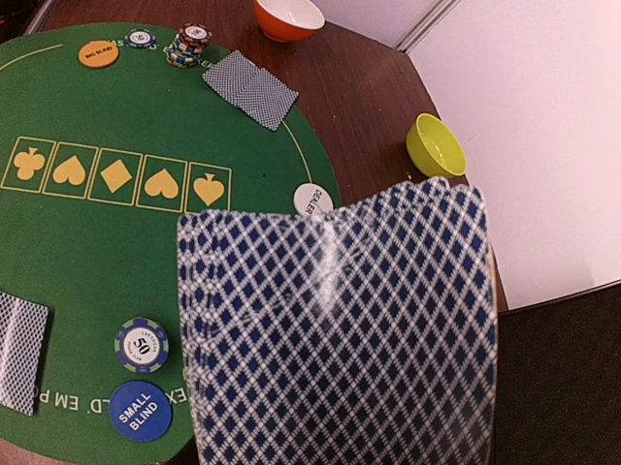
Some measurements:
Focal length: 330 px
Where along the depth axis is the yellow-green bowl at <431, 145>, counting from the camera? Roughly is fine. I'd estimate 51 centimeters.
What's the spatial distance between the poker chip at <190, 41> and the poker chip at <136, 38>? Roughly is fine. It comes to 8 centimeters.
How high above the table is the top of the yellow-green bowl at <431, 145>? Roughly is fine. It reaches 5 centimeters.
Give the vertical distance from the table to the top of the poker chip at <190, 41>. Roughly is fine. Its top is 4 centimeters up.
